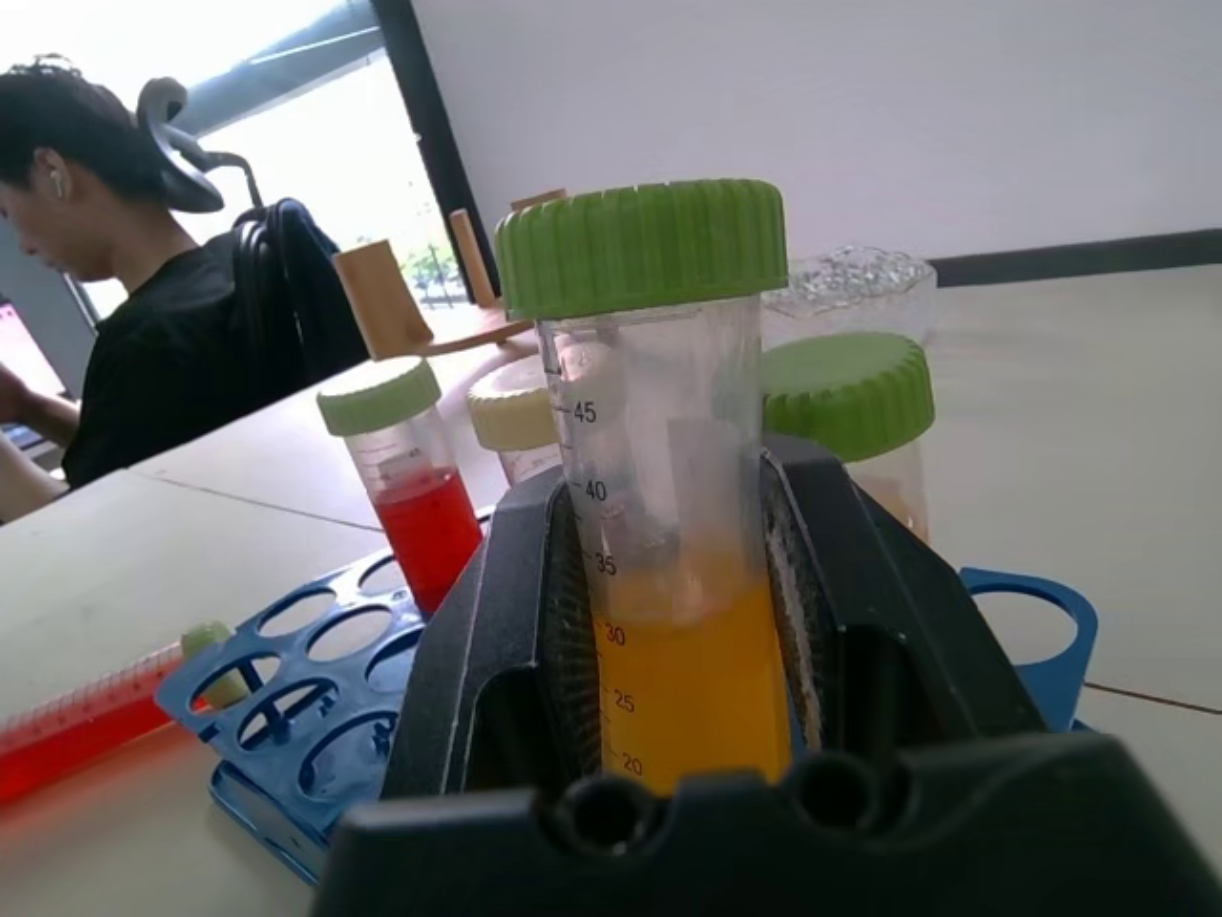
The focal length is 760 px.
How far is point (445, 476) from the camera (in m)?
0.234
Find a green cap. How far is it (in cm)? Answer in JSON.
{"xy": [642, 247], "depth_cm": 7.6}
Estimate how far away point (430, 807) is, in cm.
6.1
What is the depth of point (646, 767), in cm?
9.9
